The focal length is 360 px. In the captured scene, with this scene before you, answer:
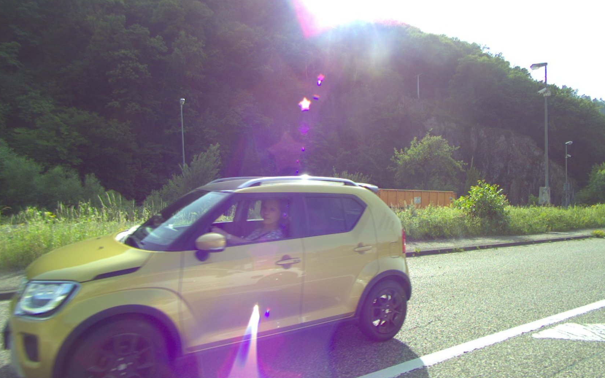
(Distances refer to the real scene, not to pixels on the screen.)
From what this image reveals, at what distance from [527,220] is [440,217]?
1214 centimetres

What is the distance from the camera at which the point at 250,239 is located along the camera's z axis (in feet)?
9.68

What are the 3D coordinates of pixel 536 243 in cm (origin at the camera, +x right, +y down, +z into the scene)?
(592, 134, 931)

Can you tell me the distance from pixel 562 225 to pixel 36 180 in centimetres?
3464

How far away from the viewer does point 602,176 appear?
49316 mm

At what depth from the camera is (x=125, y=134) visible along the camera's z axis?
66.4m

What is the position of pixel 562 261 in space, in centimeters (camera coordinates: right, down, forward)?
(531, 142, 753)

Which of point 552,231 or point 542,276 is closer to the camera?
point 542,276

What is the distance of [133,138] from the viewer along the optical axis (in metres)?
65.3

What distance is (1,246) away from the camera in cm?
579

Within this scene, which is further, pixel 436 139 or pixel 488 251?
pixel 436 139

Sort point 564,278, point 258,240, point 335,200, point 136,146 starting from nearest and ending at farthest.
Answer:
point 258,240
point 335,200
point 564,278
point 136,146

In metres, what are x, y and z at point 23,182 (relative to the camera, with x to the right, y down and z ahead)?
(-22.25, -0.50, 27.92)

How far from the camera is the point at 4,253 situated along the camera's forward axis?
5.75 metres

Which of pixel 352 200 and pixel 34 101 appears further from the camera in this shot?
pixel 34 101

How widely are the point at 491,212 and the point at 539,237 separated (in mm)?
2227

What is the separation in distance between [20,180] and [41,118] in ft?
178

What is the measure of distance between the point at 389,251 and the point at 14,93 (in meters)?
83.5

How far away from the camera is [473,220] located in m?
12.6

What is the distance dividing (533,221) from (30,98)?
80.0 m

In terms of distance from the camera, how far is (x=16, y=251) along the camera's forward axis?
19.3 feet

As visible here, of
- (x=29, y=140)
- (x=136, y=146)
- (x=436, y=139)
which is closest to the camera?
(x=436, y=139)

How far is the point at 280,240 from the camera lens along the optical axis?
120 inches
